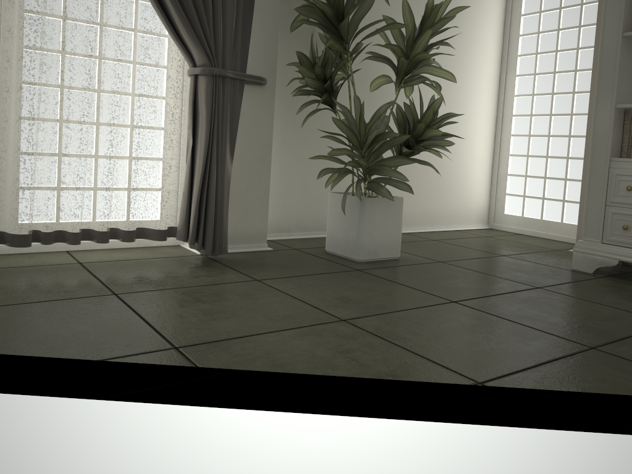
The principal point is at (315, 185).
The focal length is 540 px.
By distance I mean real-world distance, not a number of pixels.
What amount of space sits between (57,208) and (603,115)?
288cm

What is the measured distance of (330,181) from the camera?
124 inches

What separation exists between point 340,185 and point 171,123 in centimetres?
150

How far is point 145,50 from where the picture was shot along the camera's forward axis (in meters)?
2.57

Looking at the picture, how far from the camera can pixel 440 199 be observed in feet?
14.6

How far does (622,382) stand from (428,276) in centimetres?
124

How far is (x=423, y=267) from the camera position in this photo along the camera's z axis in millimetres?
2932

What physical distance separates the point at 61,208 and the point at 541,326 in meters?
2.09

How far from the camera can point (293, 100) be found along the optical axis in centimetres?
355

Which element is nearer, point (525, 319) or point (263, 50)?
point (525, 319)

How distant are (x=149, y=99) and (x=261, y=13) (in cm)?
81

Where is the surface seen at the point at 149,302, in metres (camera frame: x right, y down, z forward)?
(-0.61, 0.43, 1.99)

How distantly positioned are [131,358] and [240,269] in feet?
3.80

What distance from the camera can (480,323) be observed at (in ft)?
6.50

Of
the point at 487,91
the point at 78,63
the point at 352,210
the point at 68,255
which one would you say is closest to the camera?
the point at 78,63

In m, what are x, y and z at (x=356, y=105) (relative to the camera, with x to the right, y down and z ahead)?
(0.21, -0.42, 2.89)

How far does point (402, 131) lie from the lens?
10.2 feet

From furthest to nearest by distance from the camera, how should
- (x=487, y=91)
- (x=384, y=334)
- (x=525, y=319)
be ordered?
(x=487, y=91) → (x=525, y=319) → (x=384, y=334)

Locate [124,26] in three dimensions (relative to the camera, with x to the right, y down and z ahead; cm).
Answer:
(-88, -73, 251)

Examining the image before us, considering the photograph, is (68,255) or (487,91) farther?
(487,91)

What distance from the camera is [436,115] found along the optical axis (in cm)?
322

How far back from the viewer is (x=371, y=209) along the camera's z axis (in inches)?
117
